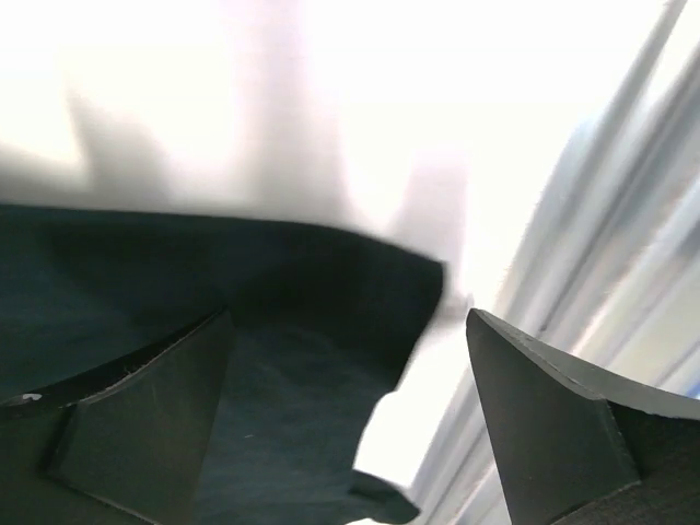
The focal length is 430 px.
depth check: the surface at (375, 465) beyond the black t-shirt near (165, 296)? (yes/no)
Yes.
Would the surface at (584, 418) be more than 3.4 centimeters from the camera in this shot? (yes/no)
Yes.
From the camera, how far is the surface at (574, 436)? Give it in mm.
About 78 millimeters.
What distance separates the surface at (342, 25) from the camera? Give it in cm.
About 9.6 centimeters from the camera.
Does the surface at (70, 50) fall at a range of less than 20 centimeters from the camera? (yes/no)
Yes.
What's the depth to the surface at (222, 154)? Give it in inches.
I'd say 4.6 inches.
